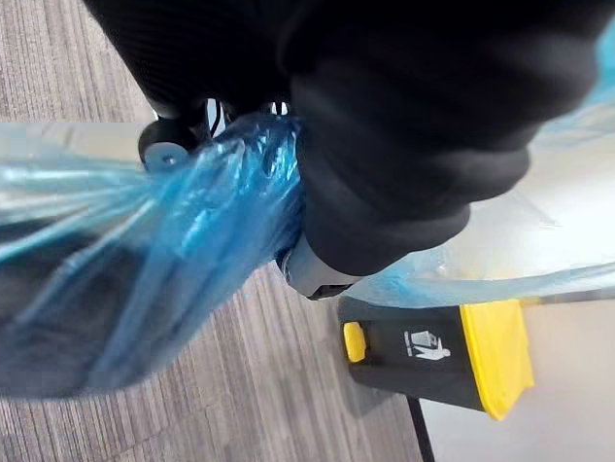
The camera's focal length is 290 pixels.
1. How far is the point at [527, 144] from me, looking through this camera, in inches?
The camera is 2.4 in from the point at [527, 144].
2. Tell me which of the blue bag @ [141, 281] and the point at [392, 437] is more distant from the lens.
My answer is the point at [392, 437].
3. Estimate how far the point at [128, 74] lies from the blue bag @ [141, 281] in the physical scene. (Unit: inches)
Close to 28.9 in.
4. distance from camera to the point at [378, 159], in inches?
Its depth is about 2.4 in.
